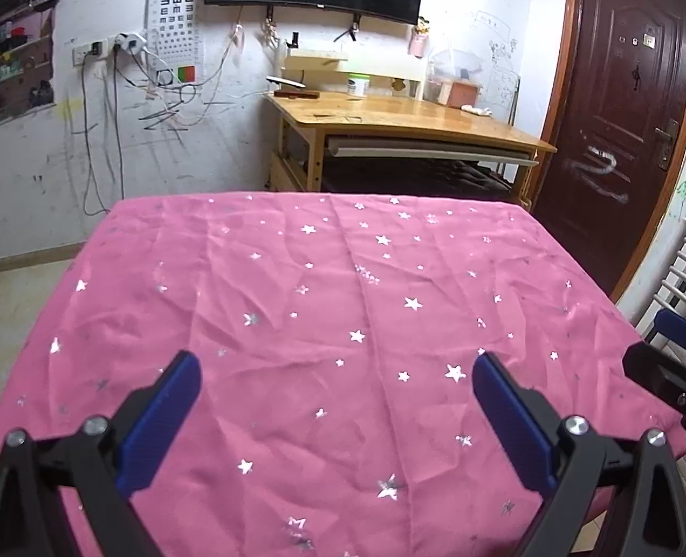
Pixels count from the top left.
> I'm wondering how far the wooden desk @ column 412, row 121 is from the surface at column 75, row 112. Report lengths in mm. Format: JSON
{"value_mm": 1402}
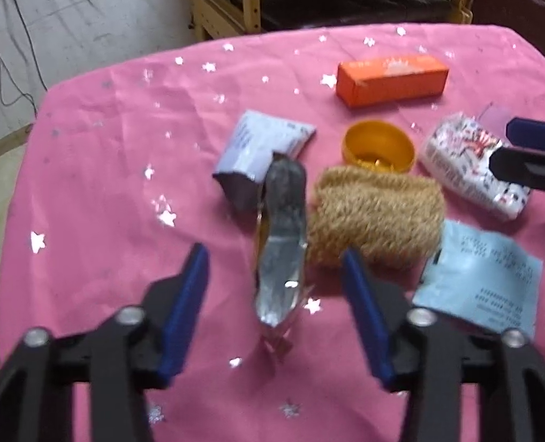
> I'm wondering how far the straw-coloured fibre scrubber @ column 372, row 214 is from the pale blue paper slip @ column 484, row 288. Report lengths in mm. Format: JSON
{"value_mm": 70}
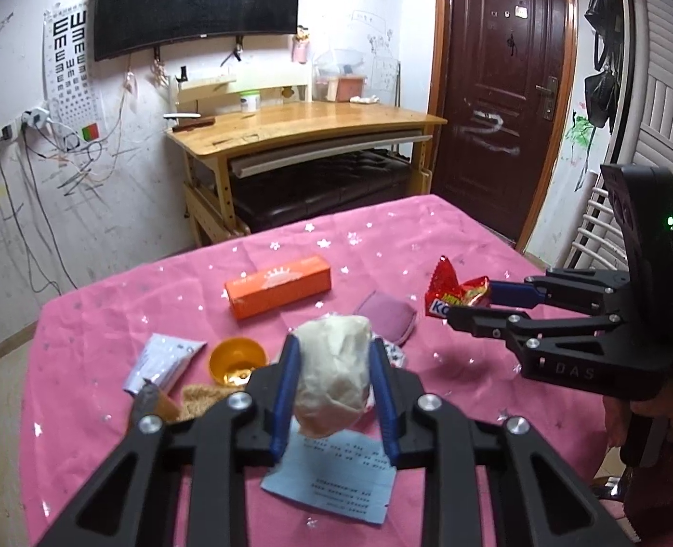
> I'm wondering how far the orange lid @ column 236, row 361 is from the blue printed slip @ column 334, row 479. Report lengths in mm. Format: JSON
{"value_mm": 108}
